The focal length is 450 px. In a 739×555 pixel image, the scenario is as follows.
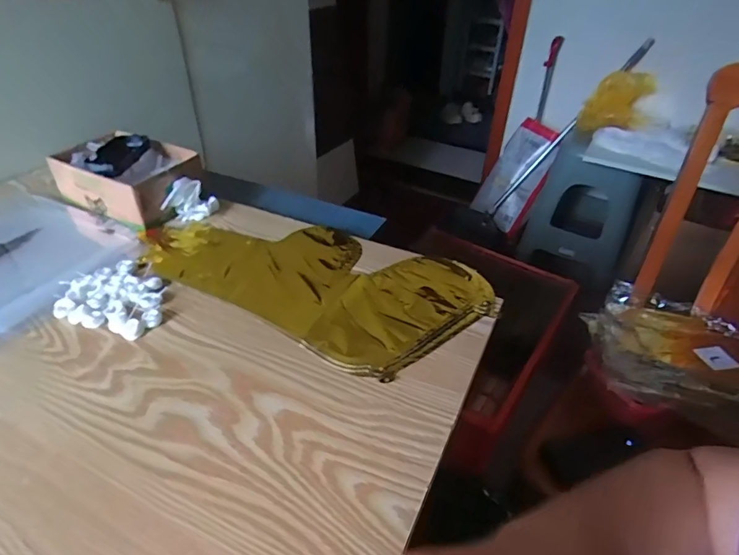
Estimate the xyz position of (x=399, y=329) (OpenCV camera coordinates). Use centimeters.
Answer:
(3.2, 5.5, 47.5)

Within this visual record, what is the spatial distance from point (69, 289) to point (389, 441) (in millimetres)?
410

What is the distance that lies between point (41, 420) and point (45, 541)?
0.114 m

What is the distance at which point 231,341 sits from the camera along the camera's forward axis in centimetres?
47.2

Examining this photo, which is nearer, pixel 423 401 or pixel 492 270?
pixel 423 401

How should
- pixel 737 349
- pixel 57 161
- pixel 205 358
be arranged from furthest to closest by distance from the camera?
pixel 737 349 → pixel 57 161 → pixel 205 358

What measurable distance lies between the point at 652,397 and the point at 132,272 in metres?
0.799

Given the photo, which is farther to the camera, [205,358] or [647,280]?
[647,280]

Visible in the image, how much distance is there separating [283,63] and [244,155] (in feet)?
1.463

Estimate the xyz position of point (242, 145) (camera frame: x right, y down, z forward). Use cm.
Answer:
(-52.4, -54.5, 185.3)

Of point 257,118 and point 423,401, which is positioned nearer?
point 423,401

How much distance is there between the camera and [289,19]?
1461 mm

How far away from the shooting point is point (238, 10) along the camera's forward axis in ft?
5.240

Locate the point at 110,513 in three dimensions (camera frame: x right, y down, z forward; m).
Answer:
(-0.191, 0.174, 0.331)

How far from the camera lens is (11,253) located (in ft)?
1.915

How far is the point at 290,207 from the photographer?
77.1cm

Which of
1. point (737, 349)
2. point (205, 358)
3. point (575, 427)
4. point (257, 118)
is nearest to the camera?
point (205, 358)

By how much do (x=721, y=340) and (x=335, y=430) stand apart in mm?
859

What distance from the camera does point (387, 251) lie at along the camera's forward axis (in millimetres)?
618

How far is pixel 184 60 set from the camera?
0.980 m

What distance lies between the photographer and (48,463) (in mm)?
361

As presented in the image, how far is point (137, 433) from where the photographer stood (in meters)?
0.384

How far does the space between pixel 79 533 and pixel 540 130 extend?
2544 mm
